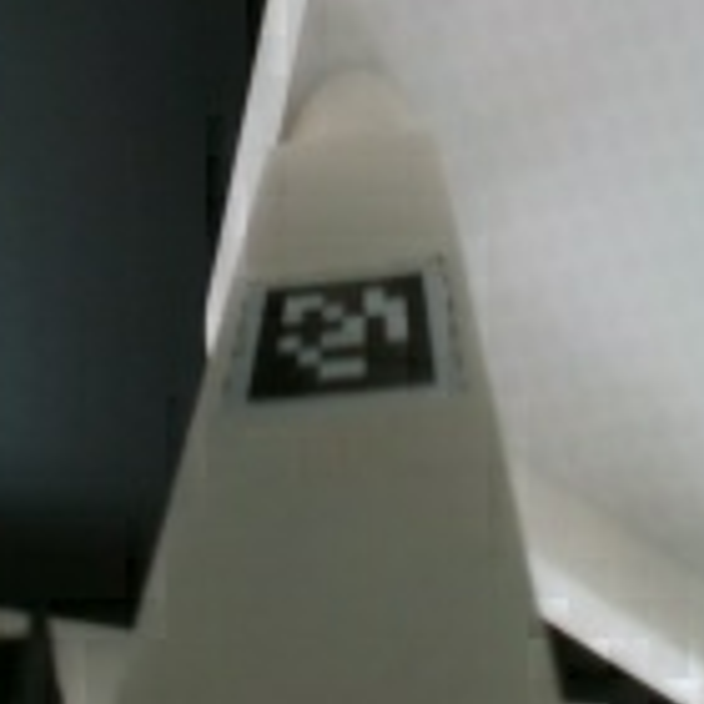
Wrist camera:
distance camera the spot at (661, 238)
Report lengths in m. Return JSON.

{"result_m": 0.177}

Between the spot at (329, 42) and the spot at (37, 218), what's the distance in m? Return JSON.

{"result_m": 0.070}

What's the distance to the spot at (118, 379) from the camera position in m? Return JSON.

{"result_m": 0.186}

